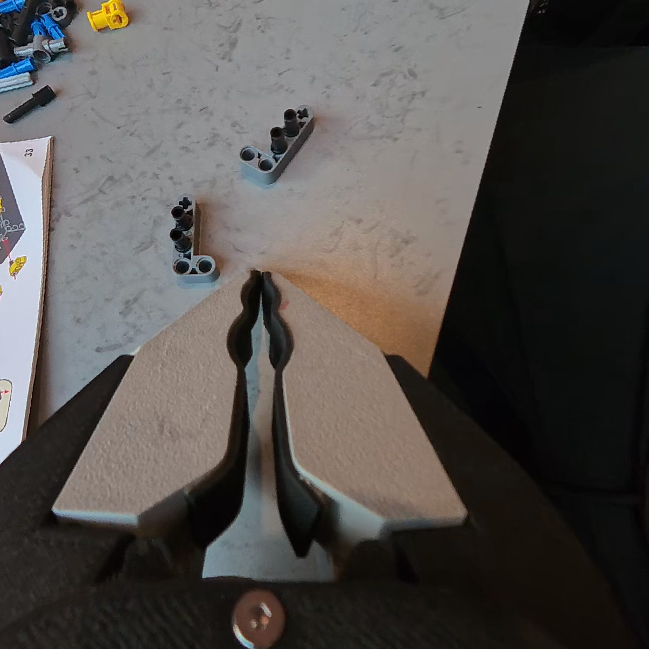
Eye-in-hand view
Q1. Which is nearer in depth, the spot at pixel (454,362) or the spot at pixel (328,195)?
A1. the spot at pixel (328,195)

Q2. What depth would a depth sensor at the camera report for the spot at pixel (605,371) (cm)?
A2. 25.9 centimeters

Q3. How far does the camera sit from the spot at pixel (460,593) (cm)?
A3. 5.9 centimeters

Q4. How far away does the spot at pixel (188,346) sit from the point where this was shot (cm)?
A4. 9.5 centimeters

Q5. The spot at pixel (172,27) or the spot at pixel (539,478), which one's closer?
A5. the spot at pixel (172,27)

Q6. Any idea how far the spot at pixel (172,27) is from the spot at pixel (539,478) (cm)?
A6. 31.2 centimeters

